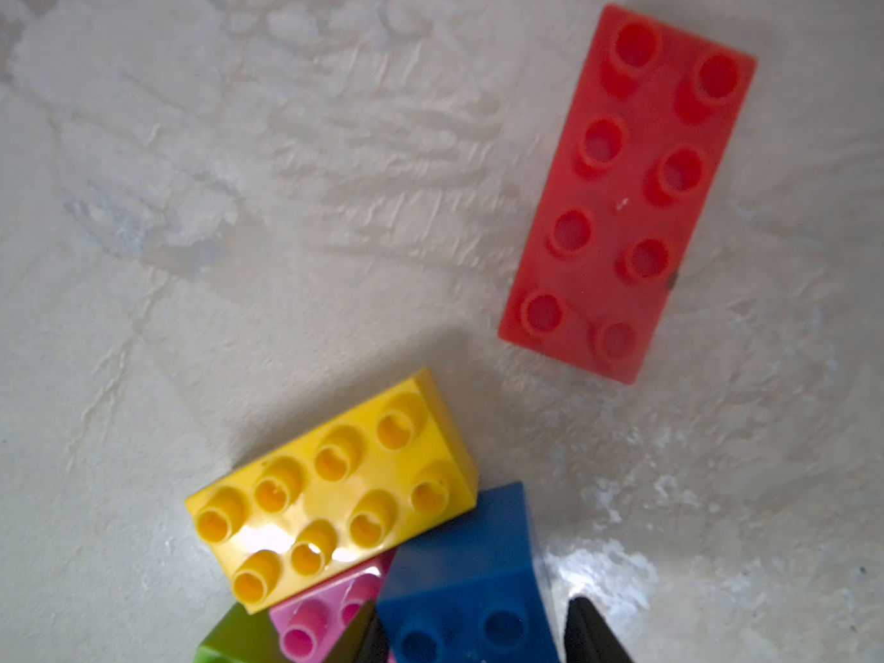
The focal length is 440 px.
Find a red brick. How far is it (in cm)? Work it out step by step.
Location: (626, 193)
Edges: (550, 169), (696, 224)
Apparent size = sqrt((696 - 550)**2 + (224 - 169)**2) = 156 px
Physical size ~ 3.1 cm
Depth = focal length * physical size / apparent size = 440 * 3.1 / 156 = 8.7 cm
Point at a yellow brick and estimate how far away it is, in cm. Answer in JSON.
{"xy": [333, 486], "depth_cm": 10.1}
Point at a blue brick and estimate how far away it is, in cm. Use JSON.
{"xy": [468, 634], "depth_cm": 8.2}
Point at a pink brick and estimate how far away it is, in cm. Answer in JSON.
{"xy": [326, 616], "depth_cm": 10.6}
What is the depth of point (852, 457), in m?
0.115
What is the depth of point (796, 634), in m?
0.126
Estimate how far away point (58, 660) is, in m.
0.140
